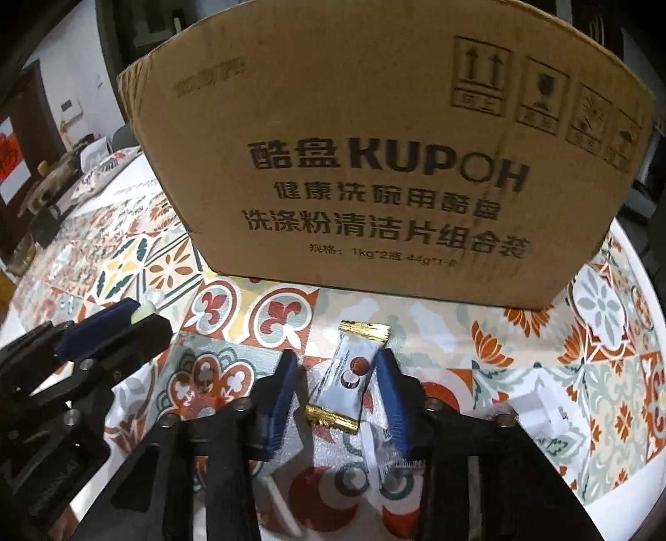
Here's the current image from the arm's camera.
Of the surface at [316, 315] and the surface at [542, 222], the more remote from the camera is the surface at [316, 315].
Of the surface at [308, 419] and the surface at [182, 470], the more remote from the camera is the surface at [308, 419].
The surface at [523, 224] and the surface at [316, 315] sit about 118 mm from each other.
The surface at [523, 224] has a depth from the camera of 82 mm.
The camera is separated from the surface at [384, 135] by 71 mm.
